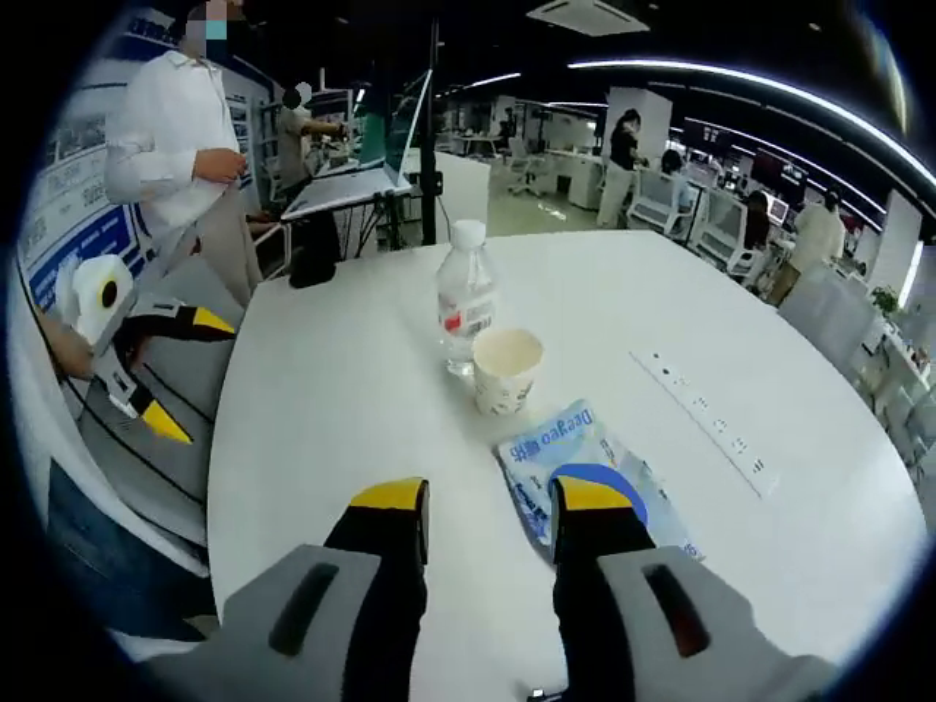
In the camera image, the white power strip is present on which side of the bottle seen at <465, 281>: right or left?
right
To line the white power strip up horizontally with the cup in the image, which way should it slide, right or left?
left
